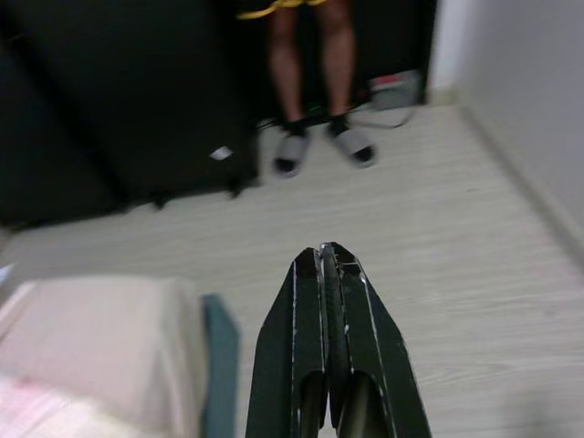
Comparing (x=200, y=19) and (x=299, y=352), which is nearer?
(x=299, y=352)

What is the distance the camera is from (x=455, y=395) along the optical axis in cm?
81.4

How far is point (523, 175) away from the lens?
43.10 inches

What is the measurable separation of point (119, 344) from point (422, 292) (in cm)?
72.3

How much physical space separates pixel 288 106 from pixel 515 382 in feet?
3.285

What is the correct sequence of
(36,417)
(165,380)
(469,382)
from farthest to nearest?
(469,382)
(165,380)
(36,417)

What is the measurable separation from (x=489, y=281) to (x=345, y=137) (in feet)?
2.188

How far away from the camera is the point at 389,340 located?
2.82 inches

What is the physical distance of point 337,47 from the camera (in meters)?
1.134

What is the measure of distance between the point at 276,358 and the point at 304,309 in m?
0.012

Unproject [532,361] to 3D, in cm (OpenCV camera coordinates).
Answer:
(52.2, 30.7, 83.0)

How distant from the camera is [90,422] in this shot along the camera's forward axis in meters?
0.435

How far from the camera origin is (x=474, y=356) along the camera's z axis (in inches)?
33.52

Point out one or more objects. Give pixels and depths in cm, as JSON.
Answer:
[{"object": "cream bedding", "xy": [92, 329], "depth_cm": 54.5}]

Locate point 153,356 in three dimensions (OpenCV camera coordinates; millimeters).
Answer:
(-198, 184, 516)

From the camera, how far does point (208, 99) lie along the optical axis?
989mm

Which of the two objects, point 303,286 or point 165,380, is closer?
point 303,286

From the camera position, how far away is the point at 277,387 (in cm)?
6.6
